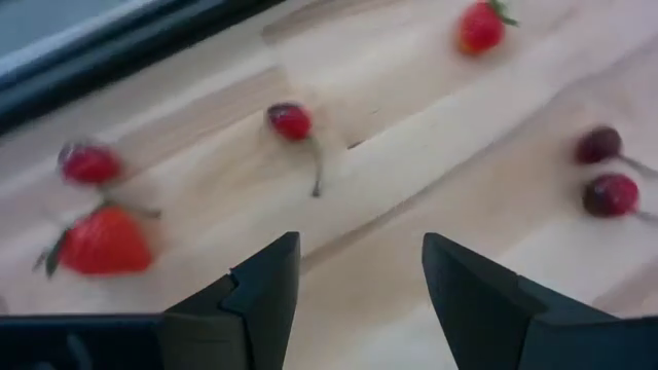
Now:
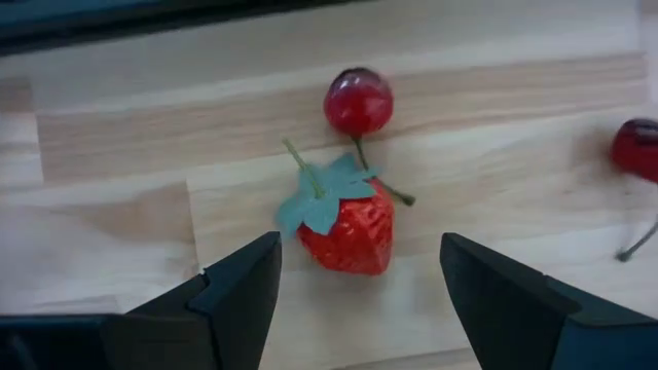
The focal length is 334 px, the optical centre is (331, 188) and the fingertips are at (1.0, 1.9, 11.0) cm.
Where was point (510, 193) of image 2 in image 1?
[225, 181]
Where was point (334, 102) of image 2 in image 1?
[63, 170]
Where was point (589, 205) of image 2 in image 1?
[280, 168]
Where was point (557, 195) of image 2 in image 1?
[256, 170]
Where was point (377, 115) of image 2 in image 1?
[96, 167]
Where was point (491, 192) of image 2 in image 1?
[212, 185]
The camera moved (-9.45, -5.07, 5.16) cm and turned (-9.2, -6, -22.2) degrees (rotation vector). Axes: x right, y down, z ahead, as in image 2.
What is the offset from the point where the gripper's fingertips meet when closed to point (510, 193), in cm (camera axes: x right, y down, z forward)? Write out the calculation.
Same point in image 1: (225, 181)
Lens distortion: small
With the camera's turn undone = (225, 181) rotated by (9.2, 6, 22.2) degrees = (280, 96)
Disparity in x = 280 - 510 = -230 px
Pixels from centre = 280 - 331 = -51 px
Depth = (focal length × move right - pixels from centre × move ahead) / disparity = (334 × (-9.45) - (-51) × 5.16) / (-230) = (-3156.3 - (-263.16)) / (-230) = -2893.14 / (-230) = 12.6 cm
Right of the camera = (x - centre x) × depth / focal length = (510 - 331) × 12.6 / 334 = 6.8 cm
Down from the camera = (y - centre y) × depth / focal length = (193 - 188) × 12.6 / 334 = 0.2 cm
From the fingertips = (right, down, depth) - fingertips = (6.8, 0.2, 12.6) - (1.0, 1.9, 11.0) = (5.8, -1.7, 1.6) cm
Would closing now pinch that exact spot? no
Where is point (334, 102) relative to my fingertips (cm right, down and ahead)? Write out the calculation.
Same point in image 1: (63, 170)
Lens distortion: small
With the camera's turn undone = (63, 170) rotated by (9.2, 6, 22.2) degrees = (141, 28)
Disparity in x = 141 - 334 = -193 px
Pixels from centre = 141 - 331 = -190 px
Depth = (focal length × move right - pixels from centre × move ahead) / disparity = (334 × (-9.45) - (-190) × 5.16) / (-193) = (-3156.3 - (-980.4)) / (-193) = -2175.9 / (-193) = 11.3 cm
Right of the camera = (x - centre x) × depth / focal length = (334 - 331) × 11.3 / 334 = 0.1 cm
Down from the camera = (y - centre y) × depth / focal length = (102 - 188) × 11.3 / 334 = -2.9 cm
From the fingertips = (right, down, depth) - fingertips = (0.1, -2.9, 11.3) - (1.0, 1.9, 11.0) = (-0.9, -4.8, 0.3) cm
Would closing now pinch that exact spot? no
